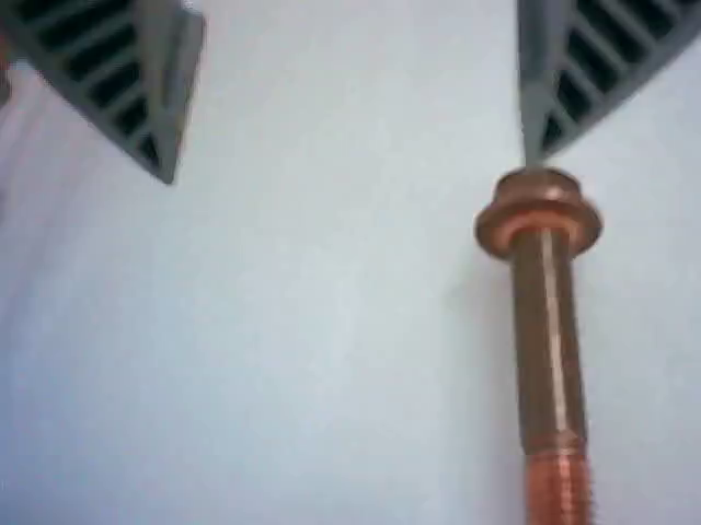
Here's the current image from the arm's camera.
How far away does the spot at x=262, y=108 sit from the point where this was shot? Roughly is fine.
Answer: 17 cm
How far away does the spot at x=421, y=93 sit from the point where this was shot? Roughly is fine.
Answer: 17 cm
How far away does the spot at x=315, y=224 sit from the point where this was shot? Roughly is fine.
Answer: 19 cm
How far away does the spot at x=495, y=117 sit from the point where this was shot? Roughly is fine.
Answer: 18 cm
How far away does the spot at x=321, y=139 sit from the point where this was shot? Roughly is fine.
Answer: 18 cm
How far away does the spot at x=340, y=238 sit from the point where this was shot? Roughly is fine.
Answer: 20 cm
